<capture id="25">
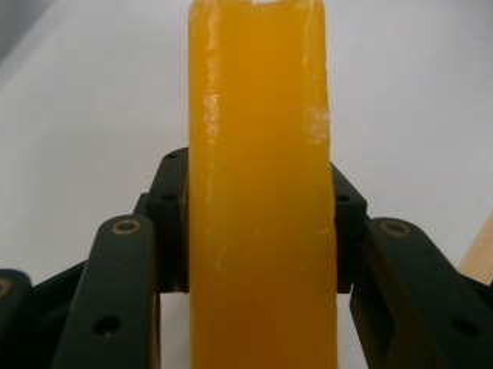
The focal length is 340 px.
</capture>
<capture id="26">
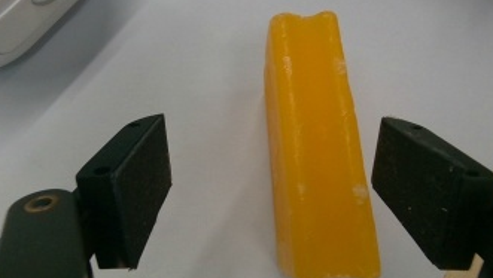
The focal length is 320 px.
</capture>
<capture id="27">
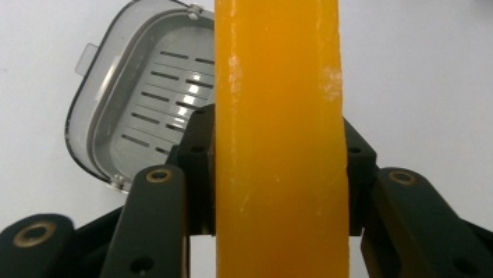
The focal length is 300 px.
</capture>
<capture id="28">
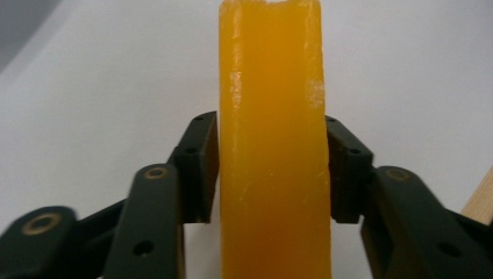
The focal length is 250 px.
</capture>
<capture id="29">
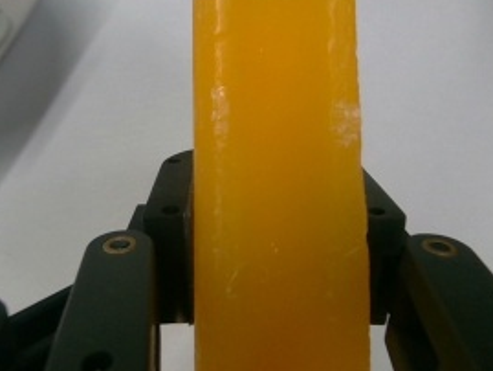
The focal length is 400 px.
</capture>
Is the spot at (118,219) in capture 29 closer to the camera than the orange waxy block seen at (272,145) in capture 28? no
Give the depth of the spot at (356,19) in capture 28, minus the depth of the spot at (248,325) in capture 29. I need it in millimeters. 76 millimeters
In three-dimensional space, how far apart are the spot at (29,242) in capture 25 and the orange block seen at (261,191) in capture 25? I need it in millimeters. ~130 millimeters
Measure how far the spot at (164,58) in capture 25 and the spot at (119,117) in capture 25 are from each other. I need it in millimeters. ~37 millimeters
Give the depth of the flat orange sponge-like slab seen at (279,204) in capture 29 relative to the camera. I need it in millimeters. ~67 millimeters
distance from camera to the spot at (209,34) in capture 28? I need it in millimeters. ~138 millimeters
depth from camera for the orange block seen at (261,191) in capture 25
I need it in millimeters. ~67 millimeters
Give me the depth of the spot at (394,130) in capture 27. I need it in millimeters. ~222 millimeters
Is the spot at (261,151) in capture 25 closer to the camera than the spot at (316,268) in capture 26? yes
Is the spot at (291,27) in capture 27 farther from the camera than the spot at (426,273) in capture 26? no
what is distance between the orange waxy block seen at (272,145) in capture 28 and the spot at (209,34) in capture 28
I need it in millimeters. ~99 millimeters
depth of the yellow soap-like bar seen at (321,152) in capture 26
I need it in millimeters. ~119 millimeters
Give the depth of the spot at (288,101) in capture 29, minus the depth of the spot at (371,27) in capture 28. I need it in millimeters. -75 millimeters
